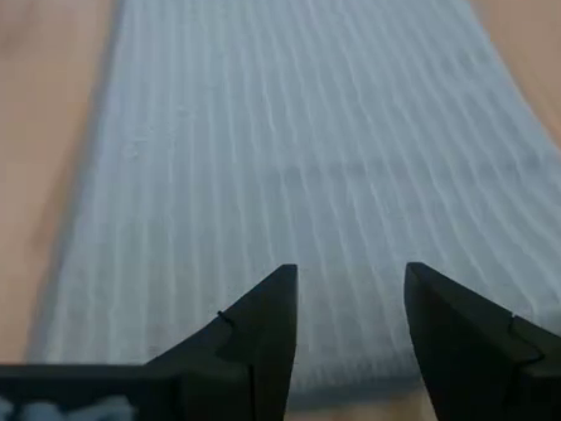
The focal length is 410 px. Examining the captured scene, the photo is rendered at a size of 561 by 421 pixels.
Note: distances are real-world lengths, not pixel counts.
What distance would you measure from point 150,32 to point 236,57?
0.155 feet

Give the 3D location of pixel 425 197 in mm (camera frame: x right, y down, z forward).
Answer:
(53, -5, 145)

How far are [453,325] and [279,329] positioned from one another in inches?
1.28

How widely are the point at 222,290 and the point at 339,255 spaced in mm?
39

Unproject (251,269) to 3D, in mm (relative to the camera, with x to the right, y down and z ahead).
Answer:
(-9, 19, 132)

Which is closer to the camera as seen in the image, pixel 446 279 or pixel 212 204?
pixel 446 279

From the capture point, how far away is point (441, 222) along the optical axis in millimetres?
140

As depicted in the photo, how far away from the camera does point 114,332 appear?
12.3 cm

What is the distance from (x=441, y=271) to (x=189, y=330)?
81 mm

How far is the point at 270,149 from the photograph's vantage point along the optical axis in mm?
160

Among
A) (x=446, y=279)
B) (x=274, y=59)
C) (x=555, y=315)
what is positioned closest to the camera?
(x=446, y=279)

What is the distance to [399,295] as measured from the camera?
0.13 meters

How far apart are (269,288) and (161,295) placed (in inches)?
2.12

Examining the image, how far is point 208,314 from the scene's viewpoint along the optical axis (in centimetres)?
12.5

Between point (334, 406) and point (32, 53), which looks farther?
point (32, 53)

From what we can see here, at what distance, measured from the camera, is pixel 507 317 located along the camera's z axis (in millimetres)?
71

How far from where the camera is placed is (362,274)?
13.0 centimetres

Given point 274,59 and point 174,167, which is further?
point 274,59

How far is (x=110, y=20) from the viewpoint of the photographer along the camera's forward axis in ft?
0.69

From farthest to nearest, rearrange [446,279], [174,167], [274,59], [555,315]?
[274,59] > [174,167] > [555,315] > [446,279]

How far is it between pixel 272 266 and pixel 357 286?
28mm

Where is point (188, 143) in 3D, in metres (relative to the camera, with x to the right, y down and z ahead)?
(-0.036, -0.026, 0.163)

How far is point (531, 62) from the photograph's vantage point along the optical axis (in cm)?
18.6
